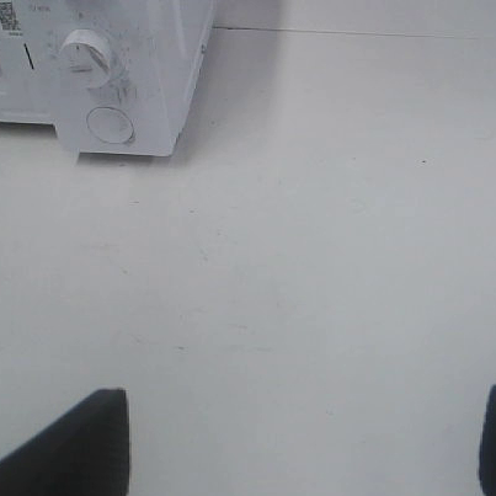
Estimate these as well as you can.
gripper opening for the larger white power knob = 1.5 inches
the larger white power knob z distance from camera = 17.0 inches
